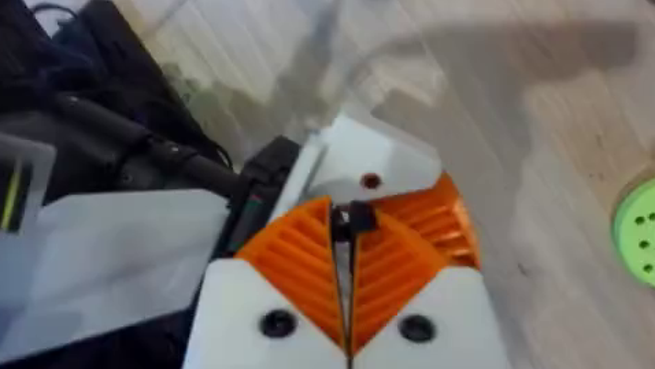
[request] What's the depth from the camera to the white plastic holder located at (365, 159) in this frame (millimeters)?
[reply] 219 mm
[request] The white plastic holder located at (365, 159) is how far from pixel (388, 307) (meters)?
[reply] 0.085 m
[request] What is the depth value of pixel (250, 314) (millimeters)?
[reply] 144 mm
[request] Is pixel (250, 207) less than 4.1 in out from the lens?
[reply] no
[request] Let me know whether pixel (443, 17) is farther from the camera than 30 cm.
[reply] yes
